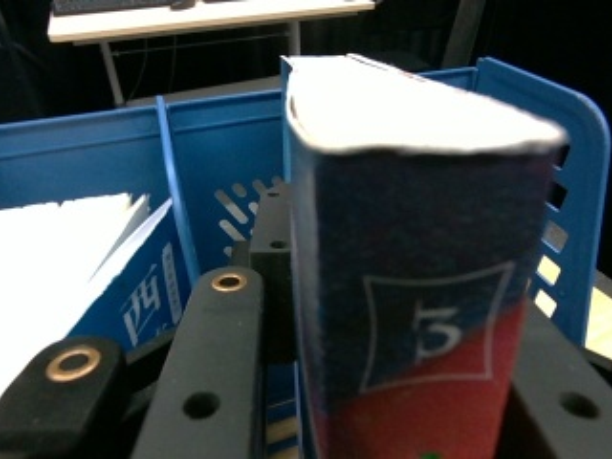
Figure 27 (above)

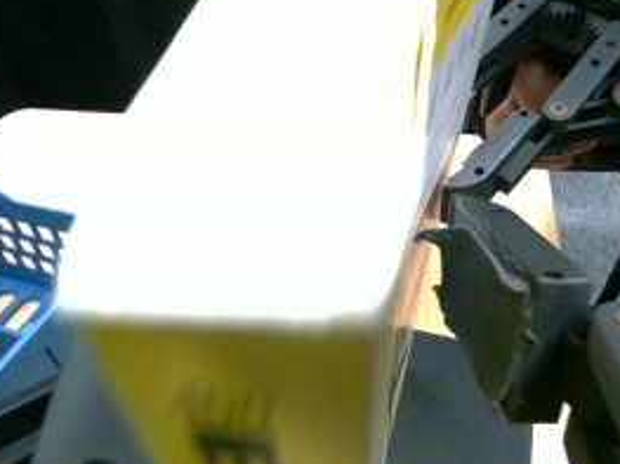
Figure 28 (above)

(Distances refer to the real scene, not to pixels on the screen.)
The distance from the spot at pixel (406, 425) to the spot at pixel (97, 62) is 137.3 cm.
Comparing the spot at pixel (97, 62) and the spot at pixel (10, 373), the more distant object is the spot at pixel (97, 62).
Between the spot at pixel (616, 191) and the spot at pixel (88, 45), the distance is 148.7 cm.
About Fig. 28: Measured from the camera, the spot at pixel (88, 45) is 133.9 cm away.
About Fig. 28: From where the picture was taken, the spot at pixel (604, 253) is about 126.0 cm away.
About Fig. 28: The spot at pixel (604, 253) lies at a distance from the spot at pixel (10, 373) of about 135.1 cm.
